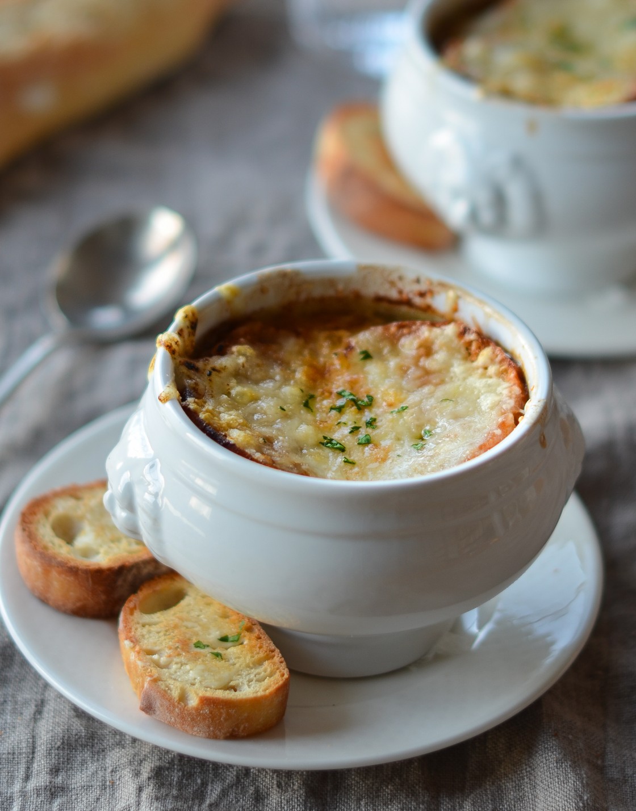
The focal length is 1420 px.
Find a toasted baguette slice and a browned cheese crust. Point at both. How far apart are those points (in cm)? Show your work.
Toasted baguette slice: pixel (200, 663), depth ≈ 38.2 cm
Browned cheese crust: pixel (353, 394), depth ≈ 39.5 cm
Offset across the image ≈ 8.3 cm
Depth offset = 39.5 - 38.2 = 1.3 cm
Distance = sqrt(offset across the image^2 + depth offset^2) = sqrt(8.3^2 + 1.3^2) = 8.4 cm
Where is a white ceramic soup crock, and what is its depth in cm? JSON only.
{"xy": [335, 529], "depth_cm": 35.1}
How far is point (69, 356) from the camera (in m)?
0.56
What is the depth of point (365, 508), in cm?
34.9
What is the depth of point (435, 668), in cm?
39.3
